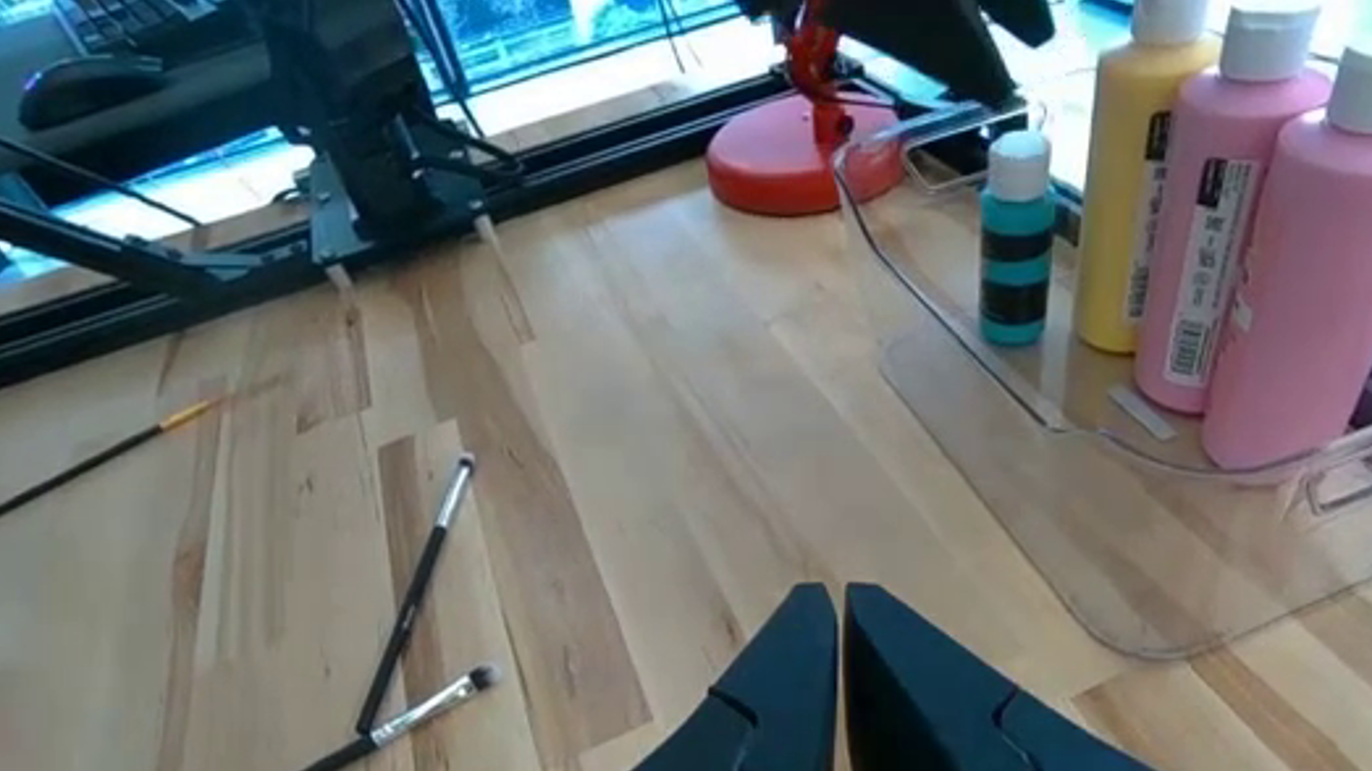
**What's the range from the camera to the small teal bottle at (x=1016, y=268) in mm? Digits only.**
404

**What's the range from the camera to the yellow bottle at (x=1166, y=51) in mm? Digits only.**
321

**To pick up the small teal bottle at (x=1016, y=268), how wide is it across in mm? Digits only.**
31

**Let me know the length of the small teal bottle at (x=1016, y=268). I need it in mm. Digits only.**
104

**Can you estimate how far the yellow bottle at (x=1166, y=51) is from the small teal bottle at (x=1016, y=268) in mm? Digits only.**
110

